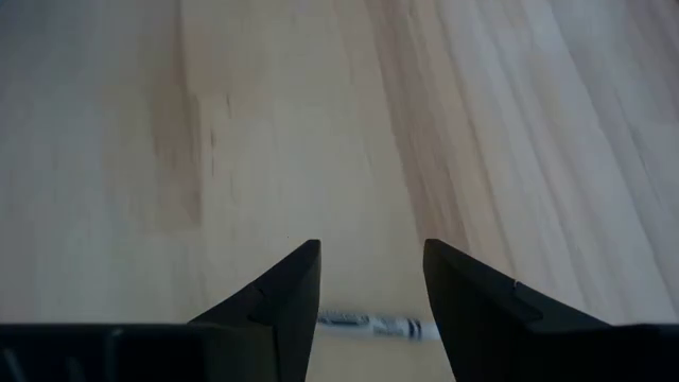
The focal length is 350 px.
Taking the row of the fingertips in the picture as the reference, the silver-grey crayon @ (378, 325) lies below it.
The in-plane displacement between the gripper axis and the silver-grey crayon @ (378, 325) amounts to 7 mm right and 66 mm down.
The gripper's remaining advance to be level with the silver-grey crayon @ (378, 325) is 40 mm.
